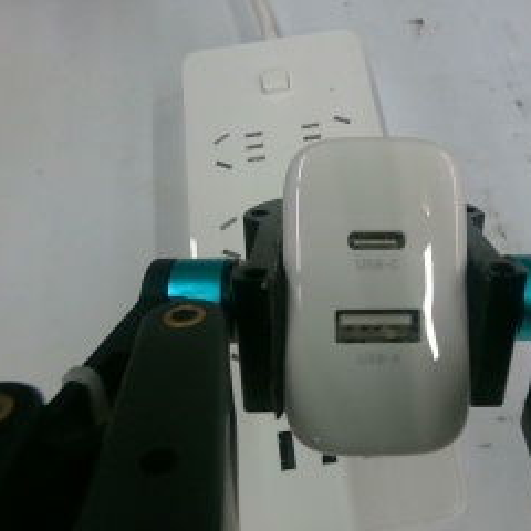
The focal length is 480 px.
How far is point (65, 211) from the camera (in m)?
0.235
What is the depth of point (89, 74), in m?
0.266
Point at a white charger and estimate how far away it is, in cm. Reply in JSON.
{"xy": [375, 299], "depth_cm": 9.4}
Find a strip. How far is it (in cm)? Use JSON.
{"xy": [240, 100], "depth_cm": 21.7}
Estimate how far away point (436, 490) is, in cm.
15.6
